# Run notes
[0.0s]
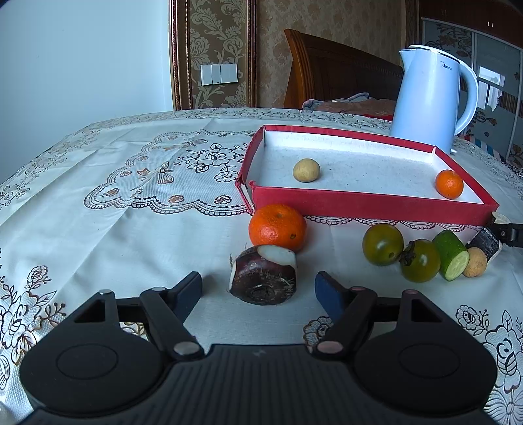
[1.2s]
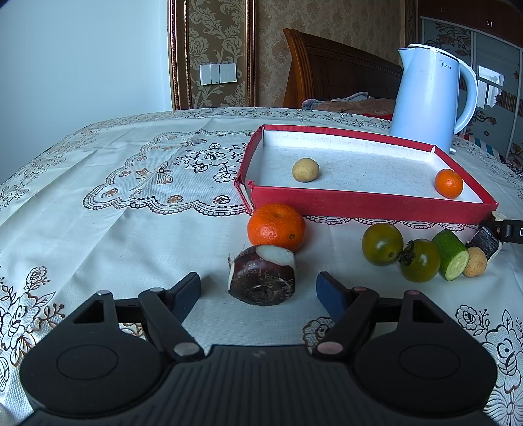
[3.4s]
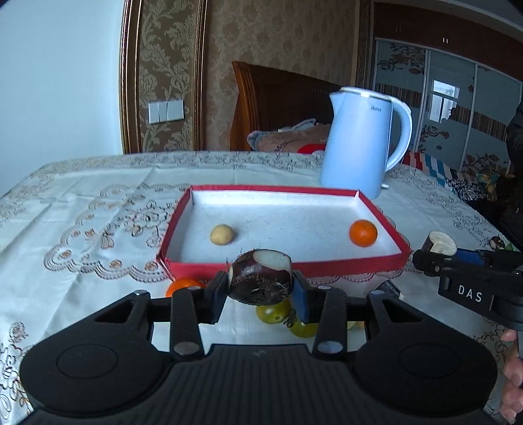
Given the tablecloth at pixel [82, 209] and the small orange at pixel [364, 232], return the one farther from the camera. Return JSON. {"answer": "tablecloth"}
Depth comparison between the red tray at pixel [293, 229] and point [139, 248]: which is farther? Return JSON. {"answer": "red tray at pixel [293, 229]"}
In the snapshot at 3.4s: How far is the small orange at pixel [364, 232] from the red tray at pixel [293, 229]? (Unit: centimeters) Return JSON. {"answer_cm": 10.7}
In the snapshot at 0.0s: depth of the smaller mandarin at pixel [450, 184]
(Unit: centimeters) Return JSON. {"answer_cm": 24.8}
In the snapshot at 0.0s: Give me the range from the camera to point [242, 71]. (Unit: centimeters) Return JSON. {"answer_cm": 97.3}
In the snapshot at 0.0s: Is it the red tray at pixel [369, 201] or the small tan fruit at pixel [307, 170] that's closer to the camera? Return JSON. {"answer": "red tray"}
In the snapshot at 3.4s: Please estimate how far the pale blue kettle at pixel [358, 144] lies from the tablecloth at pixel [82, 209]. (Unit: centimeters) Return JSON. {"answer_cm": 57.0}
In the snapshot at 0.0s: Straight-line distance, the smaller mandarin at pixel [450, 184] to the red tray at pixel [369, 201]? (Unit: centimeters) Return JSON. {"answer_cm": 15.7}
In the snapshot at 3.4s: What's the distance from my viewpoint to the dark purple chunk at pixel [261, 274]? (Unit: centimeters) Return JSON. {"answer_cm": 12.7}
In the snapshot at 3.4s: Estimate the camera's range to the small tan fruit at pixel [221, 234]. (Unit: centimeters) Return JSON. {"answer_cm": 32.0}
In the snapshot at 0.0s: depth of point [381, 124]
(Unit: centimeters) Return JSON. {"answer_cm": 58.4}
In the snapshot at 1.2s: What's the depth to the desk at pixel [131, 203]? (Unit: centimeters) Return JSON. {"answer_cm": 24.2}
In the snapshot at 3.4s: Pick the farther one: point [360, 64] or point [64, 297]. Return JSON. {"answer": "point [360, 64]"}
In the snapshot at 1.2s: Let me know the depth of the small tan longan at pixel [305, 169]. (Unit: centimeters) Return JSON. {"answer_cm": 26.9}
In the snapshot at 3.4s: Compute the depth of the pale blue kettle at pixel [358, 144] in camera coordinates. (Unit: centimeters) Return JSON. {"answer_cm": 46.3}
